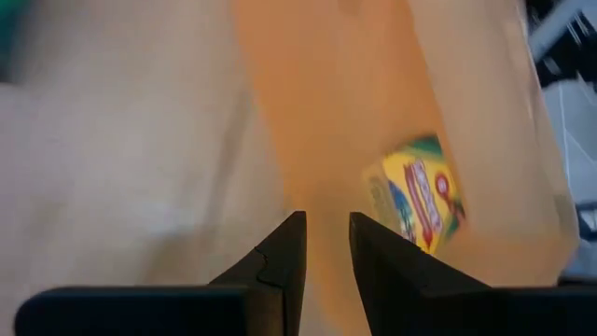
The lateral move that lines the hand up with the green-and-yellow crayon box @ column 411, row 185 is 2.7 in to the right.
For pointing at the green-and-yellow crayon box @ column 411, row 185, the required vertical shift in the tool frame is down.
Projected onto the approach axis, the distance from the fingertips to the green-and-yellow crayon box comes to 4.0 in.
